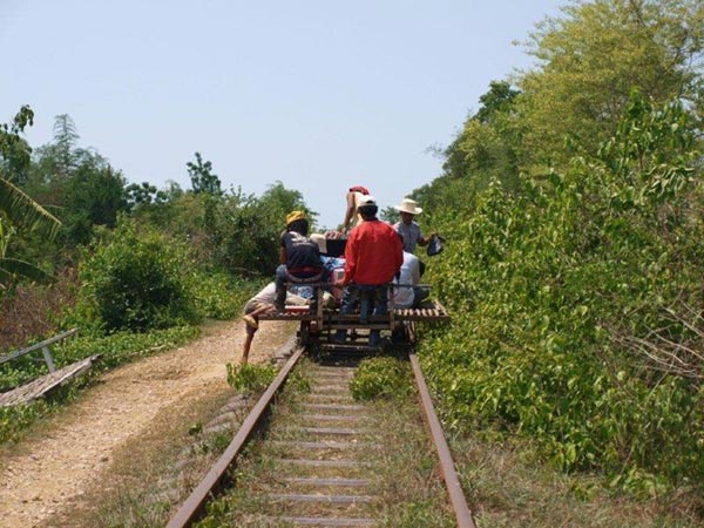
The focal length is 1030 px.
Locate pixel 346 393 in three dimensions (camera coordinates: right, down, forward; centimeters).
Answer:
(-6, 137, 1086)

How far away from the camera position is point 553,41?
4003 cm

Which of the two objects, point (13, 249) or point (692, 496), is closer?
point (692, 496)

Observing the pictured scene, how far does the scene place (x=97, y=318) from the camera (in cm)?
2134

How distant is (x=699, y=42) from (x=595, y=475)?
30.8 m

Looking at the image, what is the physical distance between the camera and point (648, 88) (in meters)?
35.1

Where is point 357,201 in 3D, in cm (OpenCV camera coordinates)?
(7, -86, 1401)

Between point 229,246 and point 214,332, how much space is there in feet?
37.2

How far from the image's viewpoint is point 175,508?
6.77 meters

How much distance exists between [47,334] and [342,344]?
1042cm

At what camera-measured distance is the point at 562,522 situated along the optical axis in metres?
6.61

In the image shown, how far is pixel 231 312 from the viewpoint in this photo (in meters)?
24.5

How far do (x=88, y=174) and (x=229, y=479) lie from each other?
227 feet

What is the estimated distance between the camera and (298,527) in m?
6.42

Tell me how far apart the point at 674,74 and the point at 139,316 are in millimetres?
21854

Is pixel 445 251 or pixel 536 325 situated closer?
pixel 536 325

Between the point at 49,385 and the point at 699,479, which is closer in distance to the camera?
the point at 699,479

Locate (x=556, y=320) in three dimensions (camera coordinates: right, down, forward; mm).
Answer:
(1679, 467, 8414)

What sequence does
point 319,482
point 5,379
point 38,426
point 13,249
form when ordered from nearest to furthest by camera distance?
point 319,482 → point 38,426 → point 5,379 → point 13,249

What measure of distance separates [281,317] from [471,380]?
3.94 meters

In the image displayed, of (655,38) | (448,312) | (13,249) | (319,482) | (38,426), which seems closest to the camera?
(319,482)

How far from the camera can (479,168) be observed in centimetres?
6519

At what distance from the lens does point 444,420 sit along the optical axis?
30.7 feet
